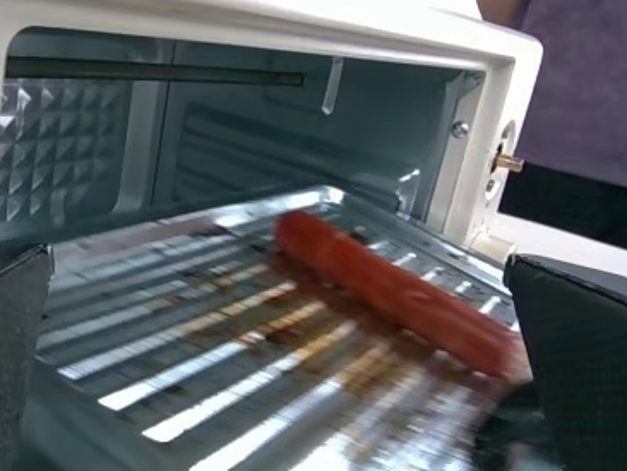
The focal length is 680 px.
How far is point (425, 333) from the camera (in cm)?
24.6
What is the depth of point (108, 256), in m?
0.246
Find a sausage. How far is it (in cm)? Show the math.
Pixel: (396, 292)
Edges: (389, 316), (414, 274)
Apparent size = √((414 - 389)² + (316 - 274)²) = 49 px
Physical size ≈ 1.9 cm
Depth = focal length · physical size / apparent size = 680 · 1.9 / 49 = 26.4 cm
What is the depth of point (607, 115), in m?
0.818
